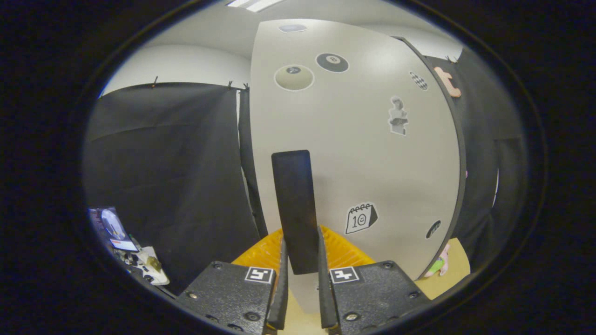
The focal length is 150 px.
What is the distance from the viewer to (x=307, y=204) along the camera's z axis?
0.428ft

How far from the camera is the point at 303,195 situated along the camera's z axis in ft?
0.426

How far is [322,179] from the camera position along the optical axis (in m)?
0.177
